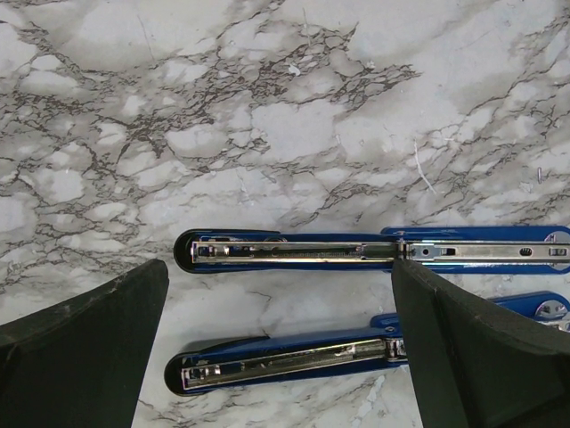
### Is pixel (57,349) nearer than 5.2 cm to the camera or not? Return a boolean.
False

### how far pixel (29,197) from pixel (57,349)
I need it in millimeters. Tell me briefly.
Pixel (29,197) and pixel (57,349) sit about 217 mm from each other.

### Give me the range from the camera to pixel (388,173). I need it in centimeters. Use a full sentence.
In this image, the depth of pixel (388,173) is roughly 27.4 cm.

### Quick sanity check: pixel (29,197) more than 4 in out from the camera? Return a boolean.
True

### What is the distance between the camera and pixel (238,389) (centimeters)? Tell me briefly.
The distance between the lens and pixel (238,389) is 26.4 cm.

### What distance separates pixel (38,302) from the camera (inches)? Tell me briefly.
The camera sees pixel (38,302) at a depth of 10.1 in.

